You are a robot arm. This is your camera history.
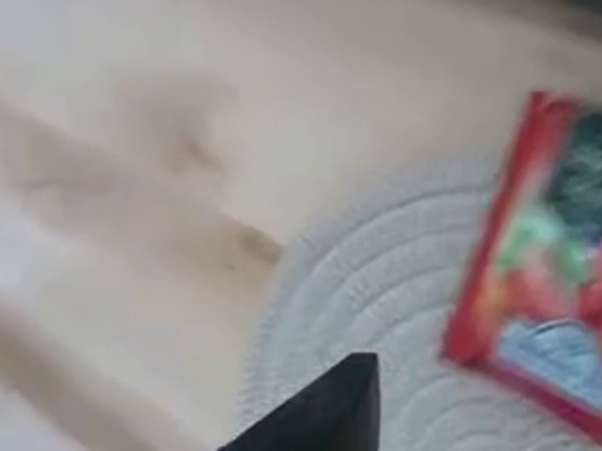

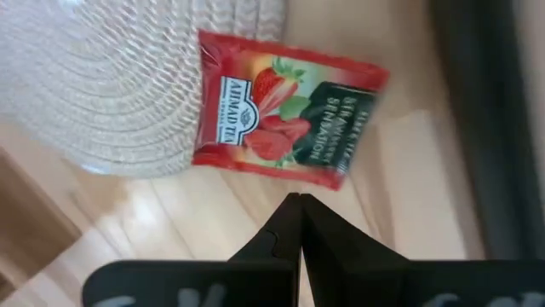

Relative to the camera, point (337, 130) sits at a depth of 12 centimeters.
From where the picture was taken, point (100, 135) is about 15 centimeters away.
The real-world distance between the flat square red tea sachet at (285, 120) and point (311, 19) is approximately 4 centimeters.
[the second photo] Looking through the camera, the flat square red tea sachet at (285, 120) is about 12 centimeters away.
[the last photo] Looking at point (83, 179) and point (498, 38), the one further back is point (83, 179).
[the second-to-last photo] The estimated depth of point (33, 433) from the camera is 36 centimeters.
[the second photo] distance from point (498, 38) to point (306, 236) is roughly 9 centimeters
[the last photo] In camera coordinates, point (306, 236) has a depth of 9 centimeters.
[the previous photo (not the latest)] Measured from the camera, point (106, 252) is 31 centimeters away.
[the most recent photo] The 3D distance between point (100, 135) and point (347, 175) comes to 14 centimeters.
